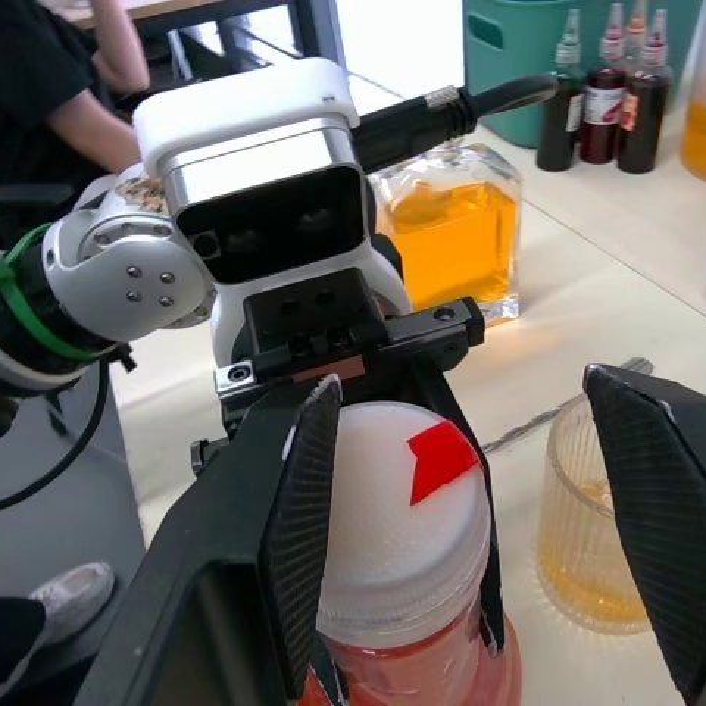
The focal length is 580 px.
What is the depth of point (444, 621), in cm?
10.2
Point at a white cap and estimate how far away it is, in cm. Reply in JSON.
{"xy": [406, 562], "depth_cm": 9.7}
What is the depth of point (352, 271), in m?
0.157
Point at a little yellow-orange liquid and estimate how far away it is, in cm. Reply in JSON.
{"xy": [453, 234], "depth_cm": 36.4}
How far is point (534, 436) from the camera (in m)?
0.342
